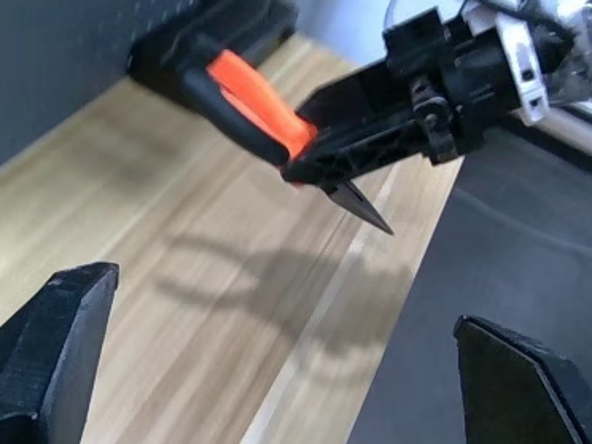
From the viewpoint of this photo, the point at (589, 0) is 0.313 m away.
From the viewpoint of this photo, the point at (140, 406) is 0.338 m away.
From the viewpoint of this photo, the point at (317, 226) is 0.488 m away.
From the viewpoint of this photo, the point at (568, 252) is 1.677 m away.
